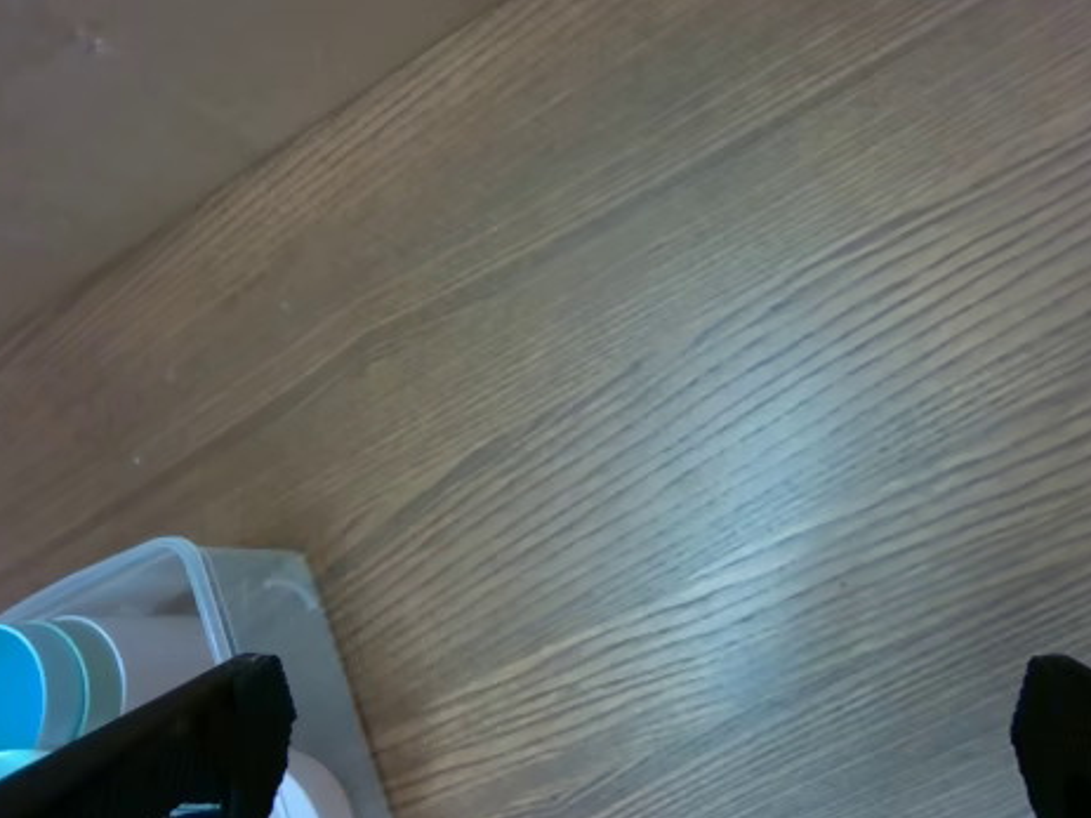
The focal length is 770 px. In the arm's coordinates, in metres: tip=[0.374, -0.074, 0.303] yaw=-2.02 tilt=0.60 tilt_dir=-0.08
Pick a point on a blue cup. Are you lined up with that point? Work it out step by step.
Blue cup: pixel (5, 682)
Where the gripper would land if it went straight down: (788, 559)
Error right in the image ≈ -0.361 m
Error up in the image ≈ -0.059 m
Image right, in the arm's axes = (cos(yaw), sin(yaw)) = (cos(-2.02), sin(-2.02)) = (-0.434, -0.901)
Image up, in the arm's axes = (-sin(yaw), cos(yaw)) = (0.901, -0.434)
Move = error right × image right + error up × image up = -0.361 × (-0.434, -0.901) + (-0.059) × (0.901, -0.434) = (0.104, 0.351) m
Goal = tip + move = (0.374, -0.074) + (0.104, 0.351) = (0.478, 0.277) m
Length of the move = √(0.104² + 0.351²) = 0.366 m
Lined up (within 0.02 m)? 0.366 ≥ 0.02, so no
